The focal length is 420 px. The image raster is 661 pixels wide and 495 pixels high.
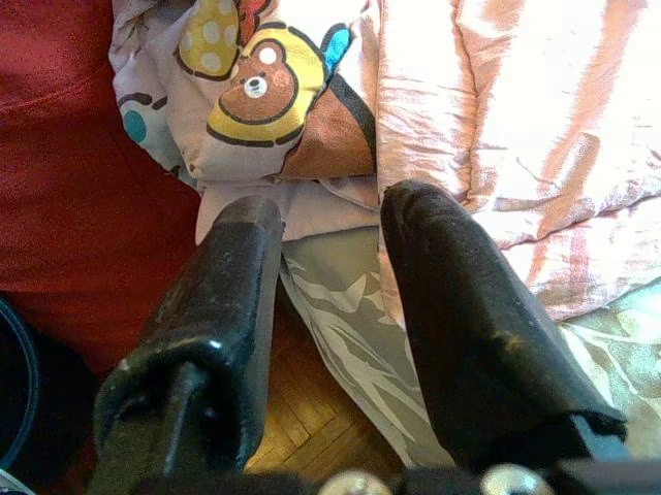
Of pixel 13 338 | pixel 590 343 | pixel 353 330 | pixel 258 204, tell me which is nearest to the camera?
pixel 258 204

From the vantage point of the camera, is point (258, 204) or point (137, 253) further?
point (137, 253)

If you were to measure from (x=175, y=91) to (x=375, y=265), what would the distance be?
0.663ft

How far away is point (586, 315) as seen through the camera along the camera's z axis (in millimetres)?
228

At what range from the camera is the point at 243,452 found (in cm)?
6.8

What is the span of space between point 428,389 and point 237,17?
286 millimetres

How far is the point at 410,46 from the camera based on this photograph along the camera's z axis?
246mm

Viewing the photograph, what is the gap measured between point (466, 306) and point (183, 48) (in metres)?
0.312

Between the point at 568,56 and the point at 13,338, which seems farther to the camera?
the point at 13,338

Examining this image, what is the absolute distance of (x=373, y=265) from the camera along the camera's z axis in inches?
10.90

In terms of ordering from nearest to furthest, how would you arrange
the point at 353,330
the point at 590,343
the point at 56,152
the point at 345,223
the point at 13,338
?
the point at 590,343
the point at 345,223
the point at 353,330
the point at 56,152
the point at 13,338

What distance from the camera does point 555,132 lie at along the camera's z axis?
232 mm

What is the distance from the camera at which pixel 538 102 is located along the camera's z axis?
233mm

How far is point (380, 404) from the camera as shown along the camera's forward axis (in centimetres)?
36.3

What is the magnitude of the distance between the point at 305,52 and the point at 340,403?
52.8cm

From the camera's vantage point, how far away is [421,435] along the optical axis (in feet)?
1.098

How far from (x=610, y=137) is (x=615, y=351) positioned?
0.118 meters

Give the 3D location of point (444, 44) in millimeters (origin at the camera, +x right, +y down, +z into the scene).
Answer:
(71, -120, 247)

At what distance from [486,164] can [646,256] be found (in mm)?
100

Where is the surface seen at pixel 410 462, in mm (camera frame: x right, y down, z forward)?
(82, 216, 403)

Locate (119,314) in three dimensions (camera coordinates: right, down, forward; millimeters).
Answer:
(-289, 98, 571)

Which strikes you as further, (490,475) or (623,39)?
(623,39)

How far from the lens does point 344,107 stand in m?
0.241
